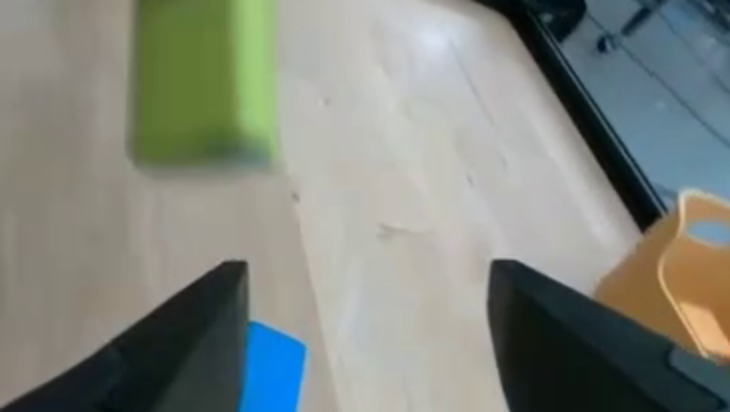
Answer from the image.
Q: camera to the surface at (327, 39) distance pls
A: Roughly 415 mm.
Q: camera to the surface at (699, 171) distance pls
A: Roughly 3359 mm.
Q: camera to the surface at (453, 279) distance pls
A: Roughly 333 mm.
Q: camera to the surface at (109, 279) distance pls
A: Roughly 221 mm.
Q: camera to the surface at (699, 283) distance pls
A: Roughly 421 mm.
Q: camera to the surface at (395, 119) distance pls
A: Roughly 400 mm.
